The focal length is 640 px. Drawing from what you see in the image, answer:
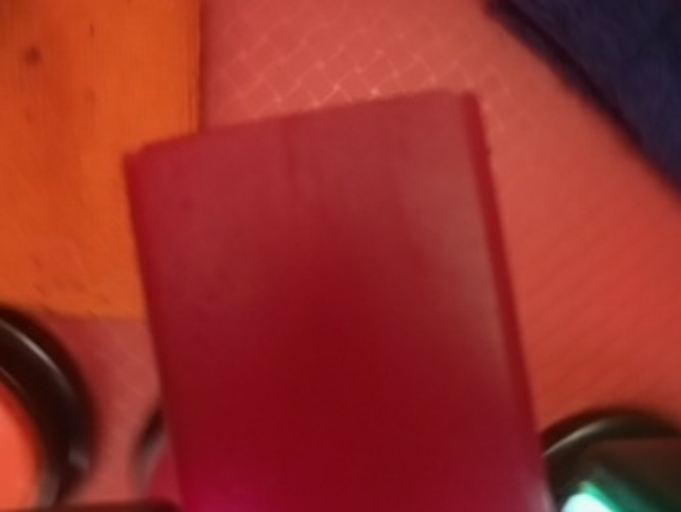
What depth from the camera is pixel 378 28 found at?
0.663ft

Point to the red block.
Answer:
(351, 425)

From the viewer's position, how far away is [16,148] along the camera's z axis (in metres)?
0.211

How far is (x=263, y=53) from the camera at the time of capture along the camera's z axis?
0.205 m

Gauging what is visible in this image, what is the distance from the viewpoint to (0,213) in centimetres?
21.3
